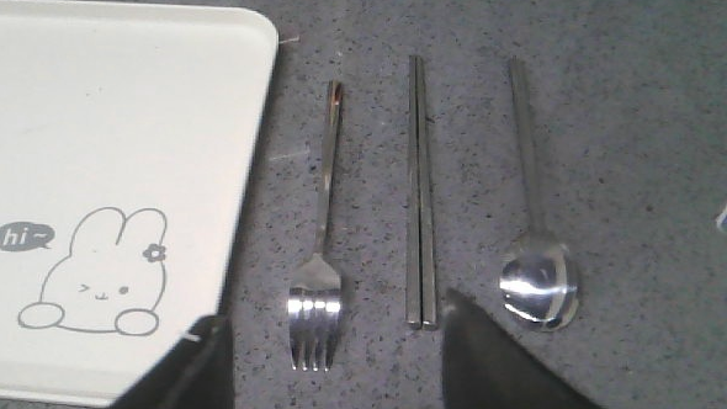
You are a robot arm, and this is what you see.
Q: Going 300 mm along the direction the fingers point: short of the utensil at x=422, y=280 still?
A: Nope
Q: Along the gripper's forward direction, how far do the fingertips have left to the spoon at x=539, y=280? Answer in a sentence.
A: Moving straight along its axis, the tool tip reaches the level of the spoon at x=539, y=280 after 6.4 in.
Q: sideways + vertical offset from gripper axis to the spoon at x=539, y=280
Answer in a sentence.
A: To line the gripper up with the spoon at x=539, y=280 in its own frame, it should move 3.8 in to the right and 2.9 in down.
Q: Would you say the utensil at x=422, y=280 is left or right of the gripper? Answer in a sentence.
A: Relative to the gripper, the utensil at x=422, y=280 is on the right.
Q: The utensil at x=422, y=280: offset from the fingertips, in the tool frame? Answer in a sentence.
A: In the gripper frame, the offset from the fingertips to the utensil at x=422, y=280 is 1.6 in to the right, 2.9 in down and 6.4 in forward.
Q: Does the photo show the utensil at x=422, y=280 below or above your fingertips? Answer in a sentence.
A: In the photo, the utensil at x=422, y=280 is above the fingertips.
